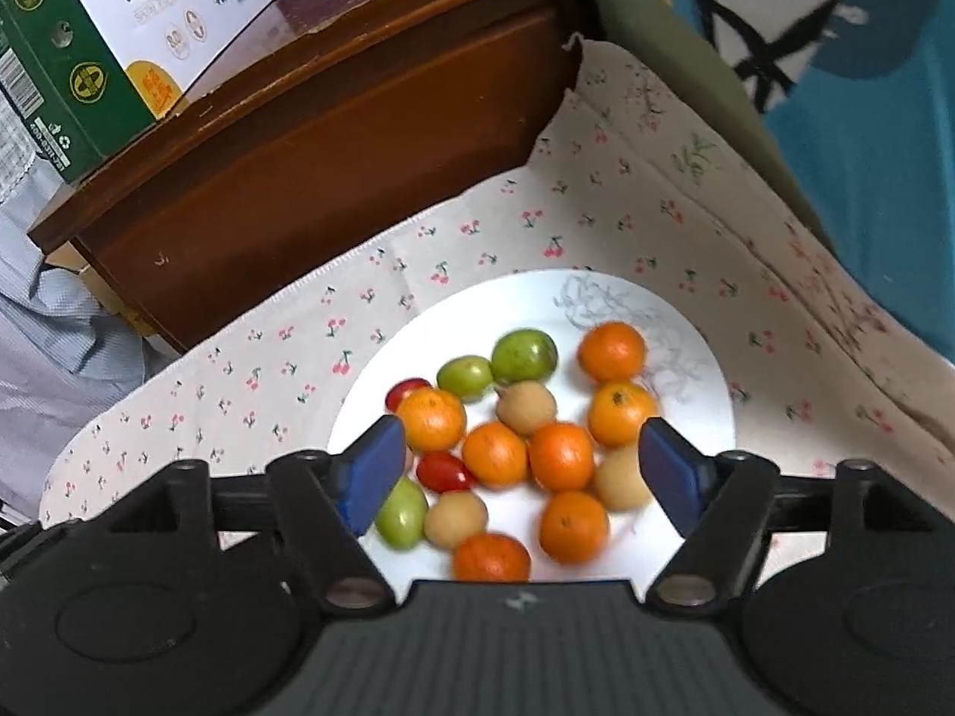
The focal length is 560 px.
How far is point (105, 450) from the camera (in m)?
0.367
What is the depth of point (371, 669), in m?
0.044
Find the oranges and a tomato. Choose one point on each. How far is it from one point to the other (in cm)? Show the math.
Oranges: at (562, 456), depth ≈ 22.4 cm
Tomato: at (444, 471), depth ≈ 24.8 cm
Difference across the image ≈ 5.4 cm
Depth difference = 24.8 - 22.4 = 2.4 cm
Straight-line distance = √(difference across the image² + depth difference²) = √(5.4² + 2.4²) = 5.9 cm
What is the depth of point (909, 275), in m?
0.146
